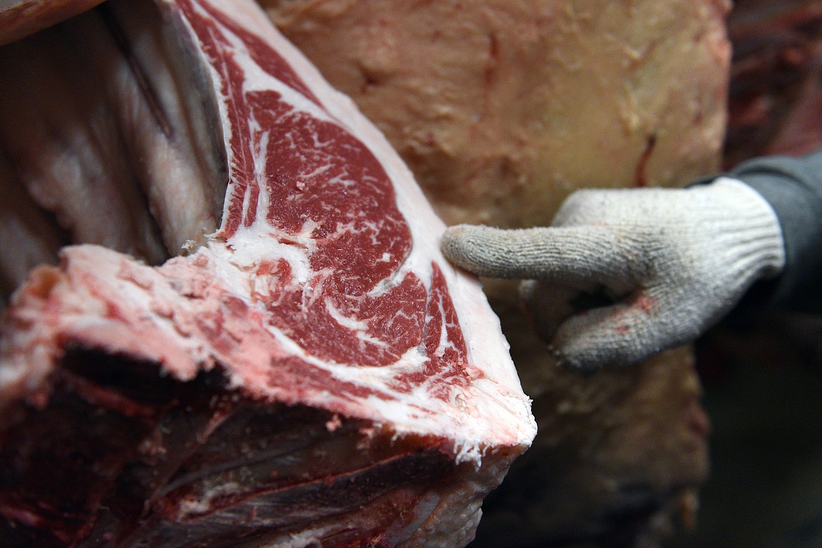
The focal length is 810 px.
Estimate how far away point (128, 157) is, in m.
0.435
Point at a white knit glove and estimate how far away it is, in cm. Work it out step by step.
Position in the image: (632, 266)
Endpoints: (457, 264), (783, 244)
Size in pixels = sqrt((783 - 457)^2 + (264 - 244)^2) = 327 px
Real size ≈ 18.5 cm
Distance = focal length * real size / size in pixels = 810 * 18.5 / 327 = 45.8 cm
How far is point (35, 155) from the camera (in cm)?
42.9
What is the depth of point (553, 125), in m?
0.500
